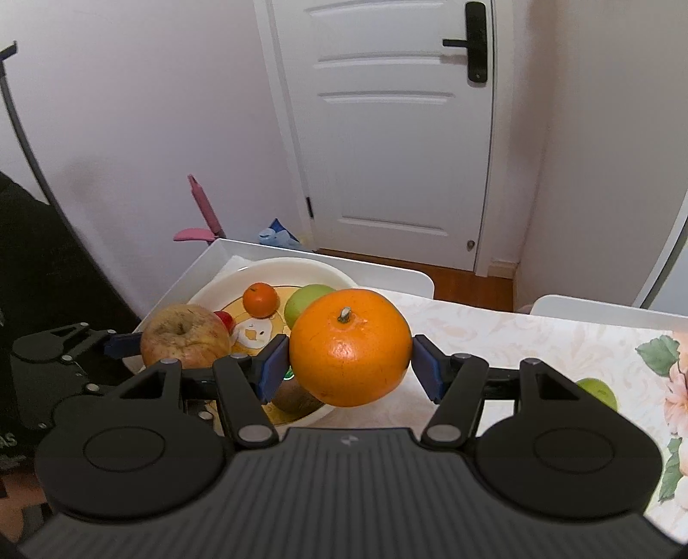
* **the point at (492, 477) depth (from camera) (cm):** 4.2
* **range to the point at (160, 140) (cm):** 71.3
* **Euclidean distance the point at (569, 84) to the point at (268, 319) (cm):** 85.6
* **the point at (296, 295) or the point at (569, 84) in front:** point at (296, 295)
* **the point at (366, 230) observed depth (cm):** 143.3
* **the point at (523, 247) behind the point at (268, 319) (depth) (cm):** 86.0
